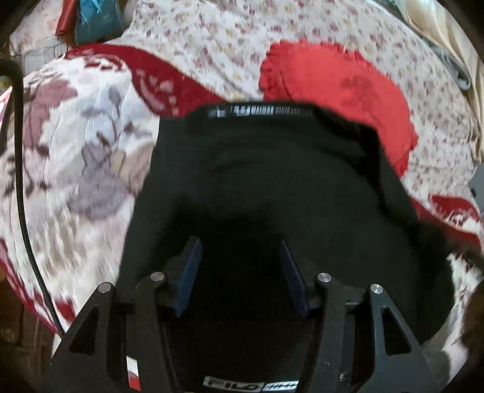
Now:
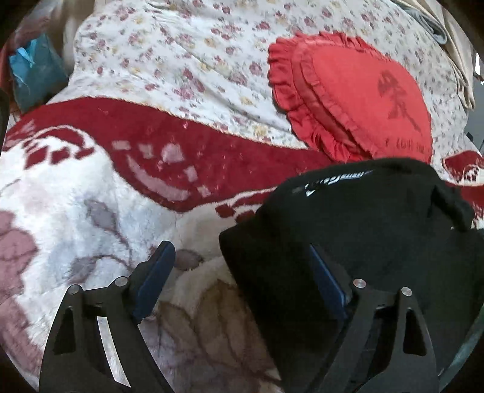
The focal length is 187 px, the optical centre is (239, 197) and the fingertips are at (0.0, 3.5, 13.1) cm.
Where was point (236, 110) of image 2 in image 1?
[227, 81]
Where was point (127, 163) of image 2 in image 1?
[140, 81]
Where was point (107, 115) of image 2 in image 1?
[140, 58]
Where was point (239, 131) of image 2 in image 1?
[222, 94]
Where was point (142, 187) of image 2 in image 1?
[141, 95]
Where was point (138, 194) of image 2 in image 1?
[137, 96]
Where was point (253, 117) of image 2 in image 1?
[237, 88]
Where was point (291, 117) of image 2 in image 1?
[265, 94]
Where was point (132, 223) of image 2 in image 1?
[127, 106]
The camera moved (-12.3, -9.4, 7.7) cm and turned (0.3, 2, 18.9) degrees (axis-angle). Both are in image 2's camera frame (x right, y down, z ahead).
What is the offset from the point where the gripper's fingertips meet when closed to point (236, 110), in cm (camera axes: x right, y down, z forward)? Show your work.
Same point in image 1: (227, 81)
Lens distortion: too large to triangulate
Depth by eye ≈ 30.2 cm
Right of the camera ≈ -0.6 cm
Down from the camera ≈ -15.3 cm
Offset = (right, down, depth) − fingertips = (-0.6, -15.3, 30.2) − (0.0, 3.5, 13.1) = (-0.6, -18.8, 17.1) cm
Between the fingers? no
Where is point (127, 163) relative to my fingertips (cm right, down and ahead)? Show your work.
Same point in image 1: (140, 81)
Lens distortion: too large to triangulate
Depth by eye ≈ 14.9 cm
Right of the camera ≈ -10.4 cm
Down from the camera ≈ -3.2 cm
Offset = (right, down, depth) − fingertips = (-10.4, -3.2, 14.9) − (0.0, 3.5, 13.1) = (-10.4, -6.7, 1.8) cm
Between the fingers? no
